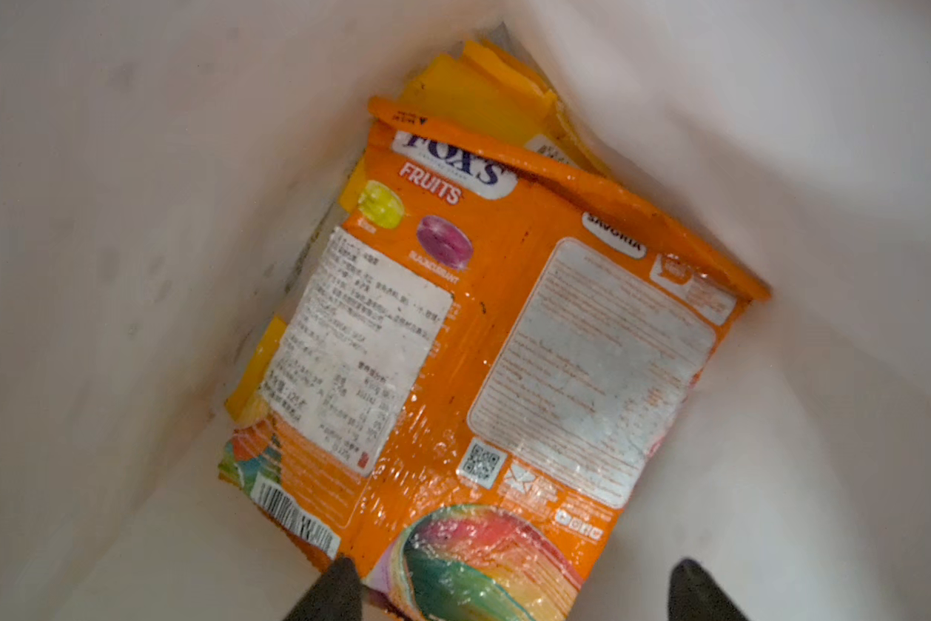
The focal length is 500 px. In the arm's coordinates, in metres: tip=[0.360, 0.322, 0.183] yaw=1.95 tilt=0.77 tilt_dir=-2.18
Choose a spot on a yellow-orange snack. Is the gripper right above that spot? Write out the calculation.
Yellow-orange snack: pixel (454, 409)
Going straight down, the gripper lands at: (621, 497)
Offset right in the picture ≈ -0.048 m
Offset up in the picture ≈ 0.026 m
Picture right, in the arm's axes = (cos(yaw), sin(yaw)) = (cos(1.95), sin(1.95)) = (-0.370, 0.929)
Picture up, in the arm's axes = (-sin(yaw), cos(yaw)) = (-0.929, -0.370)
Move = offset right × picture right + offset up × picture up = -0.048 × (-0.370, 0.929) + 0.026 × (-0.929, -0.370) = (-0.006, -0.054) m
Target = tip + move = (0.360, 0.322) + (-0.006, -0.054) = (0.354, 0.268) m
Length of the move = √((-0.006)² + (-0.054)²) = 0.054 m
Lined up (within 0.02 m)? 0.054 ≥ 0.02, so no
